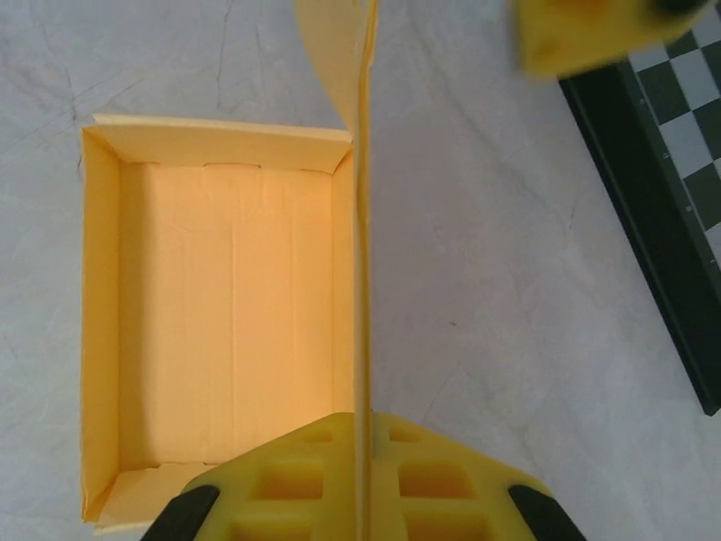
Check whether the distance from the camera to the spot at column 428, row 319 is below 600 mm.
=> Yes
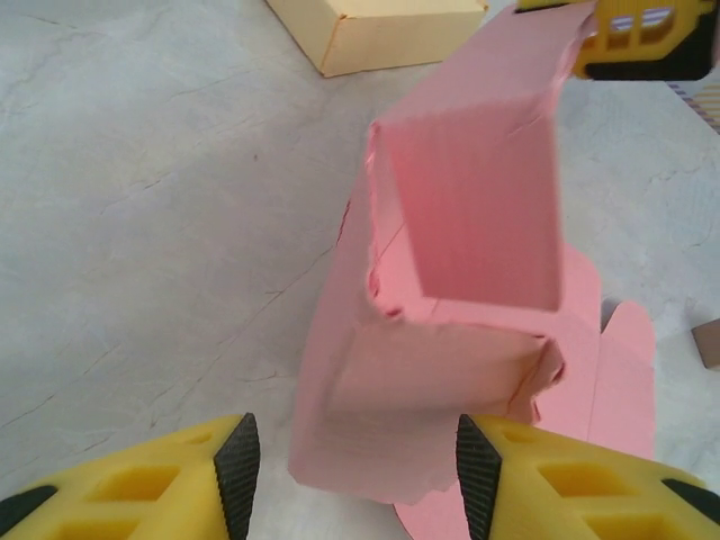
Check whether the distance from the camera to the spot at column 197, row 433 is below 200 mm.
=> Yes
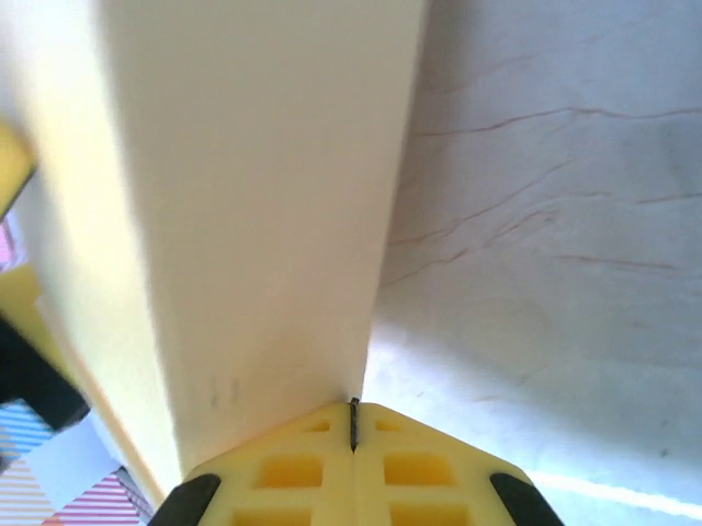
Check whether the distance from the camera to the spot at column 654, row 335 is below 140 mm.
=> Yes
